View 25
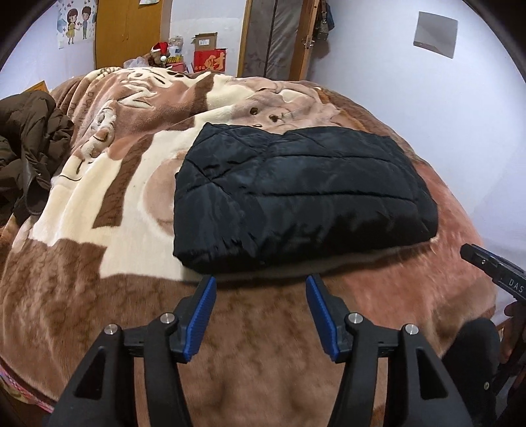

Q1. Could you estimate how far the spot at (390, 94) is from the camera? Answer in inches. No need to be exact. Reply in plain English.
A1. Somewhere near 43 in.

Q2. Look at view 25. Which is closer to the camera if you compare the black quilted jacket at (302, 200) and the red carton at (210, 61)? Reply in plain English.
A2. The black quilted jacket is nearer.

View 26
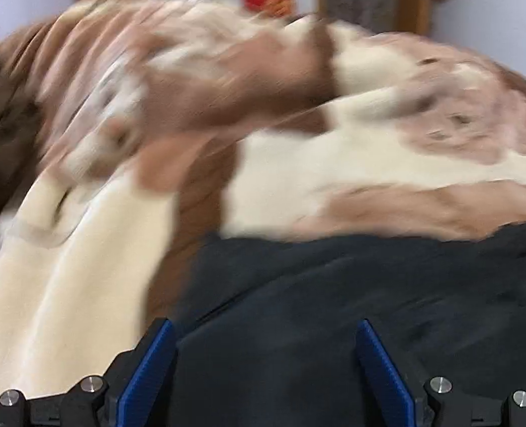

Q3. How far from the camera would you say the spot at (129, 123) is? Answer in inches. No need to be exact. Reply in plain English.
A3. 14 in or so.

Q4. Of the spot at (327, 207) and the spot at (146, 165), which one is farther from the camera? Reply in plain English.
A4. It's the spot at (146, 165).

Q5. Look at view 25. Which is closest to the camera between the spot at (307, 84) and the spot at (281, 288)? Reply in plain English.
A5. The spot at (281, 288) is nearer the lens.

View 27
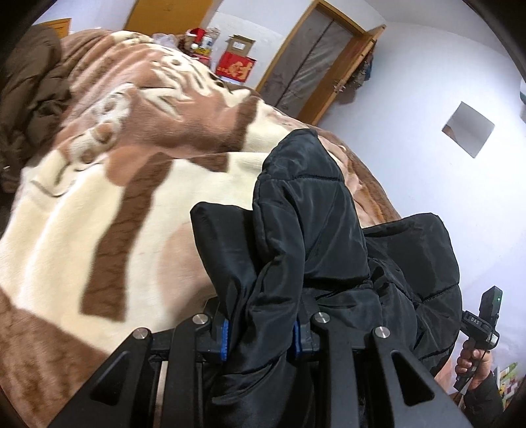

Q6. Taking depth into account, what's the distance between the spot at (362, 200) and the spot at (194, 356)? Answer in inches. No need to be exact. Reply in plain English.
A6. ~31 in

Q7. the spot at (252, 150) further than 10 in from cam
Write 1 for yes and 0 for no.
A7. 1

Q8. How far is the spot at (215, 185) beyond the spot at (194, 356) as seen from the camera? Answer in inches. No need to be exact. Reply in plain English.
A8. Approximately 13 in.

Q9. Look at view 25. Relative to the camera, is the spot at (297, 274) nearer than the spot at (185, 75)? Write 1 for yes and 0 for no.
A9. 1

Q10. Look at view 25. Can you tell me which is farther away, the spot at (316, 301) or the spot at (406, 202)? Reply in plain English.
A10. The spot at (406, 202) is the more distant one.

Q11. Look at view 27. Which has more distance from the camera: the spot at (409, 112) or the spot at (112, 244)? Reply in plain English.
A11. My answer is the spot at (409, 112).

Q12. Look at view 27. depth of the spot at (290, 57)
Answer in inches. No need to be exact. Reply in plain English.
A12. Depth: 79 in.

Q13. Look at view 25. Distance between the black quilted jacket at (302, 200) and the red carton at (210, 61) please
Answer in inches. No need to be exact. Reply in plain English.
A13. I'd say 103 in.

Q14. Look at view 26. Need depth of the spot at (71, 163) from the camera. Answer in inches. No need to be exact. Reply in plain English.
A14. It's about 13 in away.

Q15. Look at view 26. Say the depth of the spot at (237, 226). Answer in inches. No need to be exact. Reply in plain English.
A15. Roughly 11 in.

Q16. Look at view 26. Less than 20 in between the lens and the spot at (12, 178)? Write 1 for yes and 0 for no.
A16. 1

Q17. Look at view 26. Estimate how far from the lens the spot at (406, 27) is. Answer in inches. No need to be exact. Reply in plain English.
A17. That's 77 in.

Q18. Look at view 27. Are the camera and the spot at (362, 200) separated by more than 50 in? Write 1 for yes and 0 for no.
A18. 0

